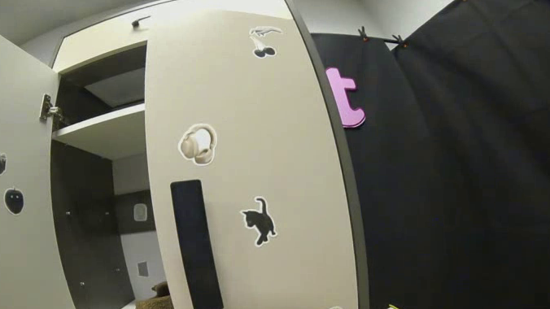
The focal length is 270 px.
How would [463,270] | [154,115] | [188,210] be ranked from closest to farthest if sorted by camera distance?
[188,210], [154,115], [463,270]

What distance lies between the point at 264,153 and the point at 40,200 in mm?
404

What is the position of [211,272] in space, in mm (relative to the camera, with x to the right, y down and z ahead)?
(-77, 162, 276)

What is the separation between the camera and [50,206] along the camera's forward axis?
33.5 centimetres

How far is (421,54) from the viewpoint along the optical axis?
0.973 metres

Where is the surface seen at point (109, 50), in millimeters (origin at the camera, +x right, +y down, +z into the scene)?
(-324, -267, 415)

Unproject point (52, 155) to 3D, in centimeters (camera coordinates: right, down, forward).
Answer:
(-43.8, -2.4, 37.8)

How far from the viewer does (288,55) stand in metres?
0.417

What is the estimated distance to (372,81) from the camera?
0.999m

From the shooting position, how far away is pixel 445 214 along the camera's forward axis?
0.837 metres

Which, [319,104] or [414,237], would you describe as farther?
[414,237]

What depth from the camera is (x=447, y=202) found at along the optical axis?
0.848m

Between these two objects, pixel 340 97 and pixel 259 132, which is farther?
pixel 340 97

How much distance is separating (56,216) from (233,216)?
0.363 meters

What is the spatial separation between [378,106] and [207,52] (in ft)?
2.499

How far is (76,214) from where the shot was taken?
1.378 feet

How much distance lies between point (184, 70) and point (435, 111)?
97.8cm

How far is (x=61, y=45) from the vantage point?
0.419 m

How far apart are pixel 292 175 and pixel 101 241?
50.2cm

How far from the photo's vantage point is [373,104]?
0.962m

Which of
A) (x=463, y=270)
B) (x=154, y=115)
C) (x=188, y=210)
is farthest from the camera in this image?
(x=463, y=270)

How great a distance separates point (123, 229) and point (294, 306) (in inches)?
21.30

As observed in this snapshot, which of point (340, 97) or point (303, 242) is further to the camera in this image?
point (340, 97)
